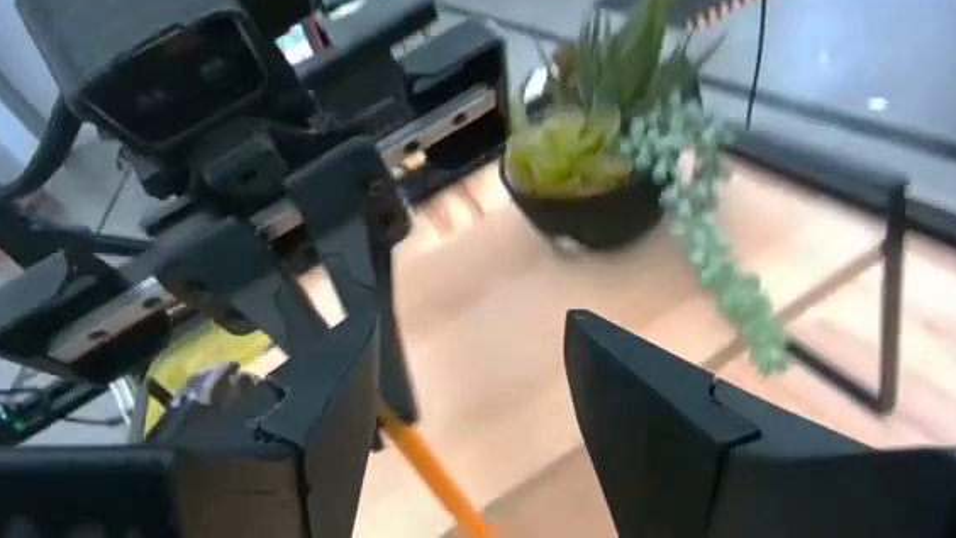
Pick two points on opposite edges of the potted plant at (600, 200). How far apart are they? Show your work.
Real size ~ 11.3 cm
Endpoints: (528, 217), (728, 170)
Size in the image = sqrt((728 - 528)**2 + (217 - 170)**2) = 205 px
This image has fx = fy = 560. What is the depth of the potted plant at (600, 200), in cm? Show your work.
Distance = focal length * real size / size in the image = 560 * 11.3 / 205 = 30.9 cm
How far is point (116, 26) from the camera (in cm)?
13.1
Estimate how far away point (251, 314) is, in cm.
16.7
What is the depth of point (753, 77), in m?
2.221
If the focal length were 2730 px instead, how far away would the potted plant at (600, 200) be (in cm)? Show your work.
Distance = focal length * real size / size in the image = 2730 * 11.3 / 205 = 150.5 cm
